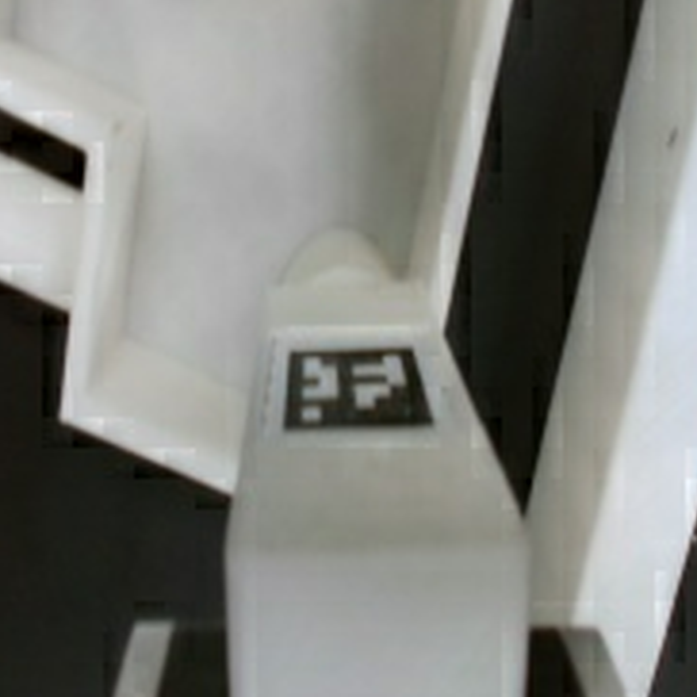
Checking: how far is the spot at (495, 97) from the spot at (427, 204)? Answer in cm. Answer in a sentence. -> Measured in 3D, the distance from the spot at (495, 97) to the spot at (427, 204) is 2.2 cm.
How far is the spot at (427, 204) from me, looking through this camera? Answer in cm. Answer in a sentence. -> From where the picture was taken, the spot at (427, 204) is about 14.0 cm away.
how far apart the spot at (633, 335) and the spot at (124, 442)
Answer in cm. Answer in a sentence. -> The actual distance between the spot at (633, 335) and the spot at (124, 442) is close to 10.5 cm.
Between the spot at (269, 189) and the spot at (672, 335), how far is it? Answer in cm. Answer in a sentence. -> In the real scene, the spot at (672, 335) and the spot at (269, 189) are separated by 8.7 cm, point to point.
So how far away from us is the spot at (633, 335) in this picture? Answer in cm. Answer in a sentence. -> The estimated depth of the spot at (633, 335) from the camera is 12.7 cm.
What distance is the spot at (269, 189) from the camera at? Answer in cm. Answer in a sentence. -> The distance between the lens and the spot at (269, 189) is 14.1 cm.
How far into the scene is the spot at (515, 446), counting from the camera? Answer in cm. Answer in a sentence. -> Seen from the camera, the spot at (515, 446) lies at a depth of 15.7 cm.
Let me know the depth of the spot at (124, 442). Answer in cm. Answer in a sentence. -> The distance between the lens and the spot at (124, 442) is 12.4 cm.
